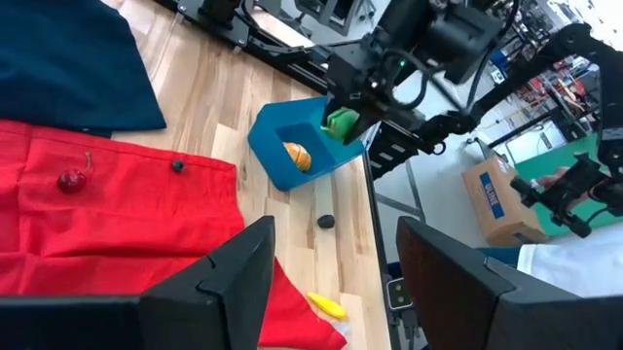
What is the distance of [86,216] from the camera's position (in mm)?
306

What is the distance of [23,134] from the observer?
31.5 cm

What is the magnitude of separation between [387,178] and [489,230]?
132.0cm

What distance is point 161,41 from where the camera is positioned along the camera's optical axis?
0.49m

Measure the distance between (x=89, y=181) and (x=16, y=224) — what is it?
0.07 m

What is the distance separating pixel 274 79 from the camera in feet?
2.07

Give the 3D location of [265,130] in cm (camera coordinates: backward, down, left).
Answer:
(-46.3, -6.9, 7.1)

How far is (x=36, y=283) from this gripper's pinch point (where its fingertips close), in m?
0.29

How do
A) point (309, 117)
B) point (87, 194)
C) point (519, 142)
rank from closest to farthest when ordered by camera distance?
point (87, 194), point (309, 117), point (519, 142)

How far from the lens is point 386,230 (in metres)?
2.11

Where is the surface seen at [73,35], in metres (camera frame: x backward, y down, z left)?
(-0.396, -0.181, 0.305)

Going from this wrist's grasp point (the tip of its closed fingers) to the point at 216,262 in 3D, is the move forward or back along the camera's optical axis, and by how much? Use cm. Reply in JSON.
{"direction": "back", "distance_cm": 3.9}

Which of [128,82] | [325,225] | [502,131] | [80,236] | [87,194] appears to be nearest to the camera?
[80,236]

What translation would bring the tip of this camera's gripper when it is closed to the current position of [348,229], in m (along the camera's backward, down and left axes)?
(-0.436, 0.071, -0.049)

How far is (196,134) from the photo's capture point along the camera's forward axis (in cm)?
45.0

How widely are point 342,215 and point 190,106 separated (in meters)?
0.30

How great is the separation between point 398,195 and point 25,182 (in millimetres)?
2341

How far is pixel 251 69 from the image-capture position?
60.1 centimetres

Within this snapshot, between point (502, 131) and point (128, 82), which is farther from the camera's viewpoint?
point (502, 131)

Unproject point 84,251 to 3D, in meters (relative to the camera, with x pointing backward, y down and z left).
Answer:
(-0.287, 0.068, 0.211)

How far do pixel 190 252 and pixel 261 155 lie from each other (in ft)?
0.63

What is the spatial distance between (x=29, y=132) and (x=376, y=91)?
376 mm

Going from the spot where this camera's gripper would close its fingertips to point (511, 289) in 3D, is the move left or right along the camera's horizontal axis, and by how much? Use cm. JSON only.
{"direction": "right", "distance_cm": 2.8}

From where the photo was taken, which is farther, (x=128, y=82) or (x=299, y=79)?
(x=299, y=79)

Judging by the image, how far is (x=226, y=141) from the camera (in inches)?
18.85

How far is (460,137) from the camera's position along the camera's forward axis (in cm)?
402.1

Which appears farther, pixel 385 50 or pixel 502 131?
pixel 502 131
